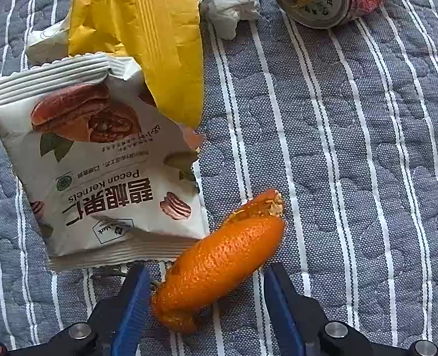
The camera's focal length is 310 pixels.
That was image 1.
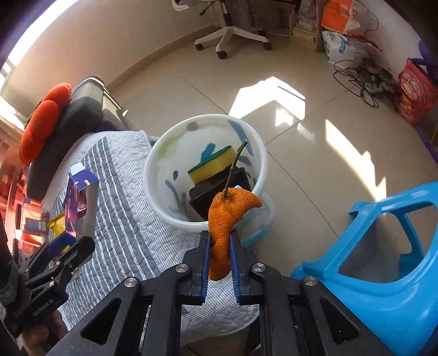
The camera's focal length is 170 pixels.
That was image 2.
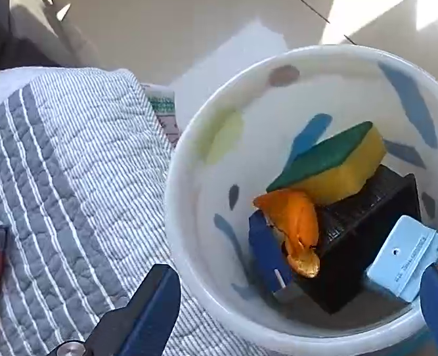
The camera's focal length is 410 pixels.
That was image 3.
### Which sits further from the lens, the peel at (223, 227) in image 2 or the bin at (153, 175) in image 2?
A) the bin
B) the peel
A)

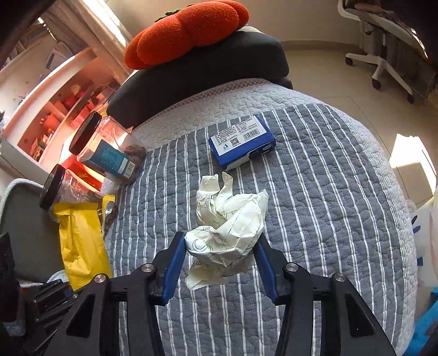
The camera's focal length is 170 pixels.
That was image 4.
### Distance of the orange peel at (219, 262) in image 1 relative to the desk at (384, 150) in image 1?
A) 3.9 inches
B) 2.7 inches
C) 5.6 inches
A)

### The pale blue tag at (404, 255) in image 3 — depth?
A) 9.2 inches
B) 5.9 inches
A)

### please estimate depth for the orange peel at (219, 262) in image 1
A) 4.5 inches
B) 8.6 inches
A)

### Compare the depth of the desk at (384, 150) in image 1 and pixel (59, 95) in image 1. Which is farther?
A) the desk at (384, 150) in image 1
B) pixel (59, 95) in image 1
A)

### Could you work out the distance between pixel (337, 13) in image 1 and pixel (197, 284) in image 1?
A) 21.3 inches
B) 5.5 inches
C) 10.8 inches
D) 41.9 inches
B)

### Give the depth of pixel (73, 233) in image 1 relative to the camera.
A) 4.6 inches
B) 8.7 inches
A)

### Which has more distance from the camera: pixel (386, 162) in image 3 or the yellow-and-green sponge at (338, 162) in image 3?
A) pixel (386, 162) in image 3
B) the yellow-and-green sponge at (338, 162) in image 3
A)

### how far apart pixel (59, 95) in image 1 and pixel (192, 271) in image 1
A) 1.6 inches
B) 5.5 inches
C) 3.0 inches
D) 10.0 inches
C)

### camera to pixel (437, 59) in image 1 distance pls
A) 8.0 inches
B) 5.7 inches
B)

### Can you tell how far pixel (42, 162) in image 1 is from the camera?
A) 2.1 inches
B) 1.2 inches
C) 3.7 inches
C)

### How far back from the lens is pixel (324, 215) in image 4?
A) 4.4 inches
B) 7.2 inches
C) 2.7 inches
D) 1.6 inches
B)

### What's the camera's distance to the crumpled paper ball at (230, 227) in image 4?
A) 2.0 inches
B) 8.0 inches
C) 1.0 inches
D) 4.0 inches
D)

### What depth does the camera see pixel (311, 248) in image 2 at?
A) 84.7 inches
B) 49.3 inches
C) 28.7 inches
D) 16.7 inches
D)

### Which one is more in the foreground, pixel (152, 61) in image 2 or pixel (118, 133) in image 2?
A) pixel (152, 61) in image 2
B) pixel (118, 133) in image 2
B)

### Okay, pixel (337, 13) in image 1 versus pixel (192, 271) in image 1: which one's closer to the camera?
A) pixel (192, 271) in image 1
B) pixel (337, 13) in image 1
A)

